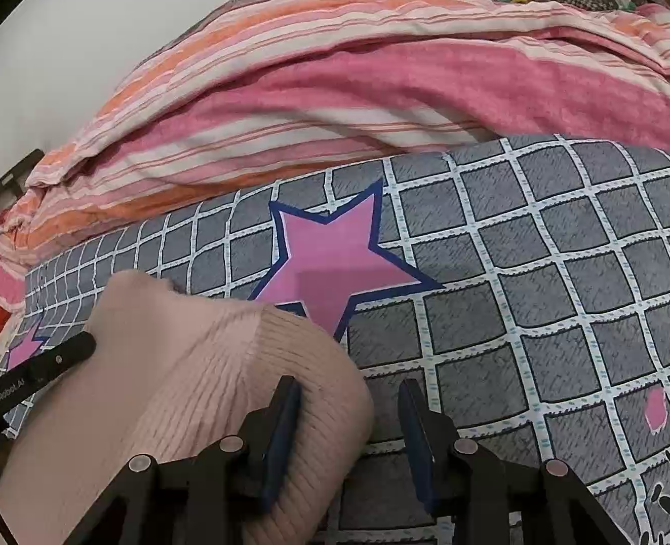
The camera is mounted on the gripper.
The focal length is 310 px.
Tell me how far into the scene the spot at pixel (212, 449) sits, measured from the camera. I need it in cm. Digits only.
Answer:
6.9
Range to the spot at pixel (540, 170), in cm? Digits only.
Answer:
15.9
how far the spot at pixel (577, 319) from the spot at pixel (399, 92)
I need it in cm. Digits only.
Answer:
18.0
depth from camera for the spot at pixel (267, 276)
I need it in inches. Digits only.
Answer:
8.0
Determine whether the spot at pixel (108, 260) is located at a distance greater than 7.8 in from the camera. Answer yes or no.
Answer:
Yes.
